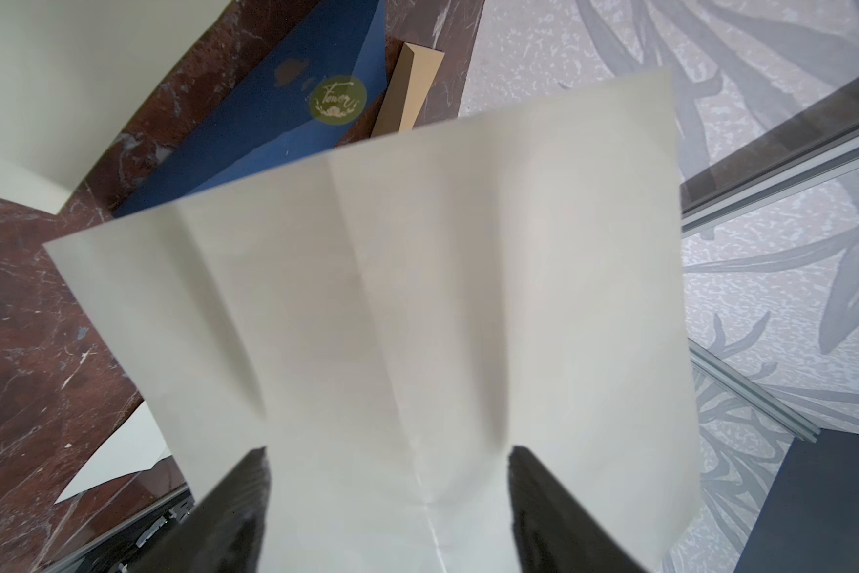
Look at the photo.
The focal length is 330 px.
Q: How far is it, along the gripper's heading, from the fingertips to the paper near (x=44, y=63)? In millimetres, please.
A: approximately 69 mm
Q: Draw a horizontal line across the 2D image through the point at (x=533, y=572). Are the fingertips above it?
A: yes
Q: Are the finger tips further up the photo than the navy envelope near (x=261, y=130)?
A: no
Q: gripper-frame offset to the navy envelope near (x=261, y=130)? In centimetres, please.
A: left: 6.6 cm, up: 7.5 cm, forward: 12.4 cm
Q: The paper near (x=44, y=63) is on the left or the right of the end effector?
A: left
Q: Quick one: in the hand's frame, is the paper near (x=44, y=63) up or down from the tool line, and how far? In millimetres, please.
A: up: 99 mm
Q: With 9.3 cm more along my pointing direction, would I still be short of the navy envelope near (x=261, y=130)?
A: yes
